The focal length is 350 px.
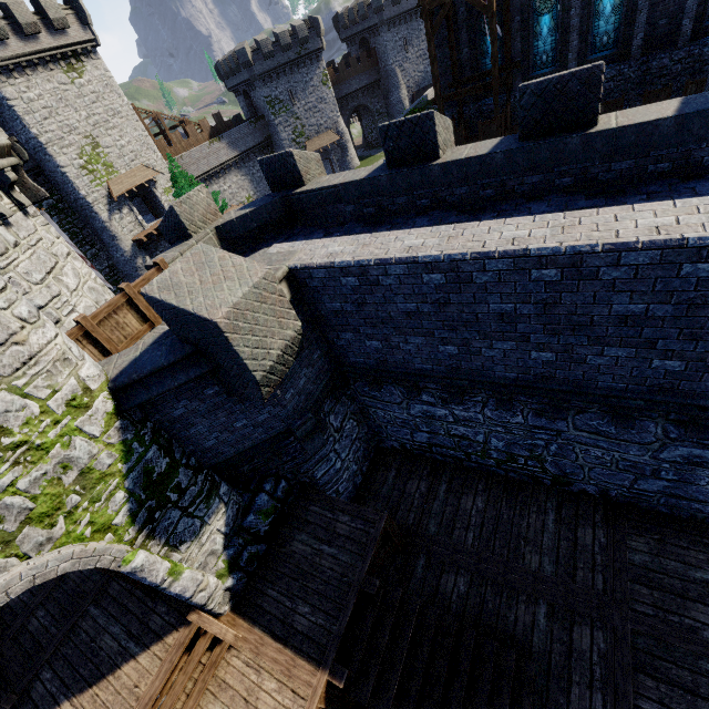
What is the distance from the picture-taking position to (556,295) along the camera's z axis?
15.6 feet

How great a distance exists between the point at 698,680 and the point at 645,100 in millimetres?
23670

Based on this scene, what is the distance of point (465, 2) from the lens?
21172 millimetres

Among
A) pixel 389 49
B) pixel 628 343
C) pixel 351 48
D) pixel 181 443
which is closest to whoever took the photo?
pixel 628 343

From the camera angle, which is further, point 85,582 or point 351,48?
point 351,48

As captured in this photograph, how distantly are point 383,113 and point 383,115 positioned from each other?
30 cm

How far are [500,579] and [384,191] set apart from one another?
9.55m

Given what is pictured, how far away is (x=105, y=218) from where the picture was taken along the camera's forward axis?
3331 cm

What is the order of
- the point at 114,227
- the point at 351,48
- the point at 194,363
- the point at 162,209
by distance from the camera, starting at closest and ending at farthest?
the point at 194,363
the point at 114,227
the point at 162,209
the point at 351,48

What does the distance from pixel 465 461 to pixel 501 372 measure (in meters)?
4.53

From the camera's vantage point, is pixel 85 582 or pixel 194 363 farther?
pixel 85 582

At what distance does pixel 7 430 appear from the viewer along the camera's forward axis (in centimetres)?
437

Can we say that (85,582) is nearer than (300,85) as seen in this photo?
Yes

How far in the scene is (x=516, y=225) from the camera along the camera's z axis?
198 inches

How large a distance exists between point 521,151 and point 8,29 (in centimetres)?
4046

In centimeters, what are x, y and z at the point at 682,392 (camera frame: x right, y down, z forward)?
(464, 54, 501)

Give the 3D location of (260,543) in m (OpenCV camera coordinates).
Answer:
(-2.07, 4.18, 7.84)

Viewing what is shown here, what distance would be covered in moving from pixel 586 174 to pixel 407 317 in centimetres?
474

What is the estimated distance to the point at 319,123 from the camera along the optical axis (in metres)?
48.6

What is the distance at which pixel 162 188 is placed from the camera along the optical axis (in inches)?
1481

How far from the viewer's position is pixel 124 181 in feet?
112

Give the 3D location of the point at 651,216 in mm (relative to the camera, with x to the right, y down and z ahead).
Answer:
(3523, -1634, 4199)

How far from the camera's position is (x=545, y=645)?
22.7 ft
